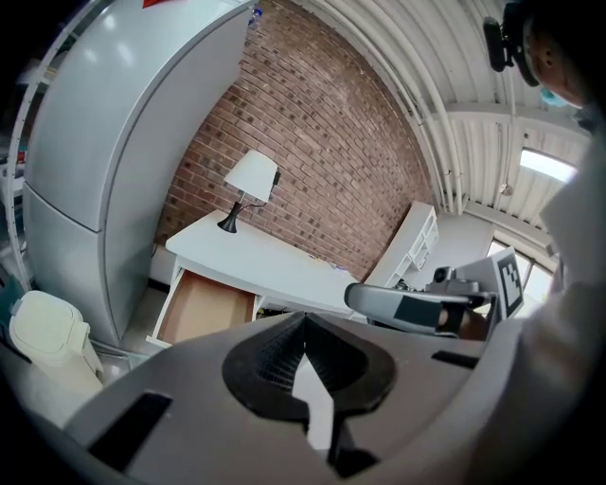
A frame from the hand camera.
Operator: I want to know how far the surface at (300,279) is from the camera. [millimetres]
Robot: It's 616 millimetres away.
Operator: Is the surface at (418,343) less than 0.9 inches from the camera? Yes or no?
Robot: no
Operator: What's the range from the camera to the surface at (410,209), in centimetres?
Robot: Close to 162.4 centimetres.
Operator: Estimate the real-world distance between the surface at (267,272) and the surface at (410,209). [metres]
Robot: 1.978 metres
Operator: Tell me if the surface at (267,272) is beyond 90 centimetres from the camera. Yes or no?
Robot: no
